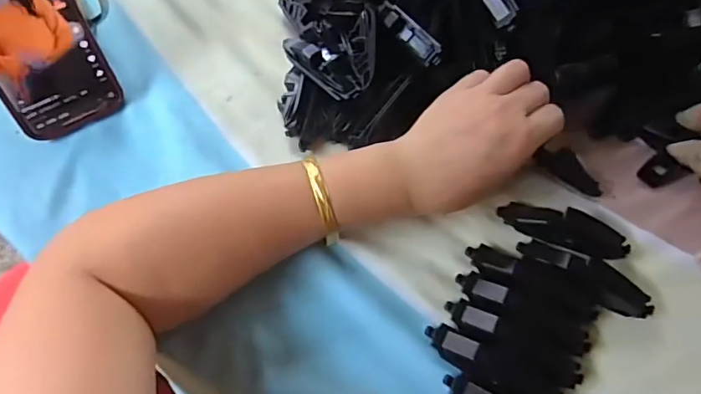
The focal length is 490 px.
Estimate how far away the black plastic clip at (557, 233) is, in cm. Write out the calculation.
Edge pixels: (497, 209), (630, 248)
Physical size: about 9.2 cm
Apparent size = sqrt((630 - 497)^2 + (248 - 209)^2) = 139 px
Depth = focal length * physical size / apparent size = 490 * 9.2 / 139 = 32.4 cm
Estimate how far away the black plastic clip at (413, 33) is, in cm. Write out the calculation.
Edge pixels: (379, 5), (439, 61)
Physical size: about 6.1 cm
Apparent size = sqrt((439 - 379)^2 + (61 - 5)^2) = 82 px
Depth = focal length * physical size / apparent size = 490 * 6.1 / 82 = 36.5 cm
